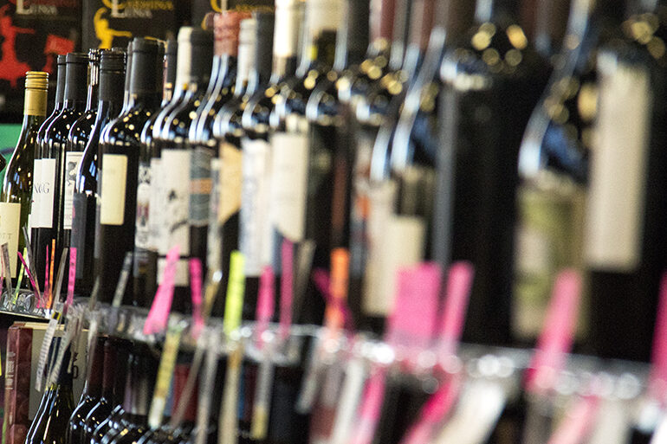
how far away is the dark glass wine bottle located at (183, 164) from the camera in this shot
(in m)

~1.44 m

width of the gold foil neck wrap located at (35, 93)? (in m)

~0.03 m

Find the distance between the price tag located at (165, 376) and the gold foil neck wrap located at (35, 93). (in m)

~0.92 m

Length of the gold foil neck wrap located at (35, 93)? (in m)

~0.06 m

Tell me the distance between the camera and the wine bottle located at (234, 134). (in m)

~1.38 m

